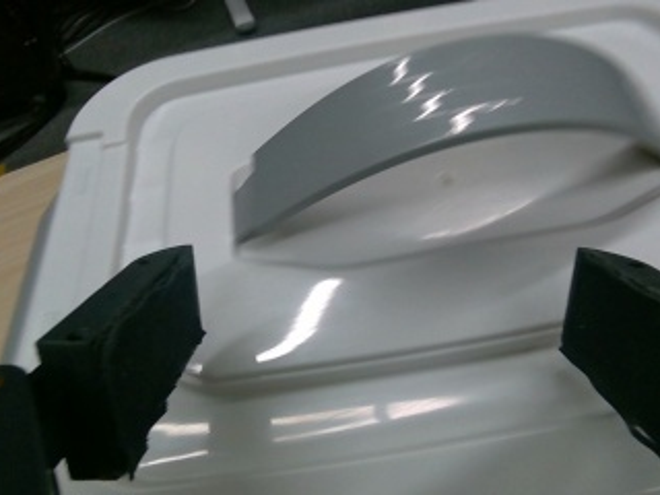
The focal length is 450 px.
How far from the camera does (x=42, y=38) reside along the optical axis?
141.5cm

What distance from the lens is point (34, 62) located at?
4.465 ft

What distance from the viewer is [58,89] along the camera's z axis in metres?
1.45

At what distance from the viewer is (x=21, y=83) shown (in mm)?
1381

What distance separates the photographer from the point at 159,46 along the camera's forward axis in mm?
1580

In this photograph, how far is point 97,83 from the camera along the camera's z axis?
4.943 feet

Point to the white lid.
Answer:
(483, 351)
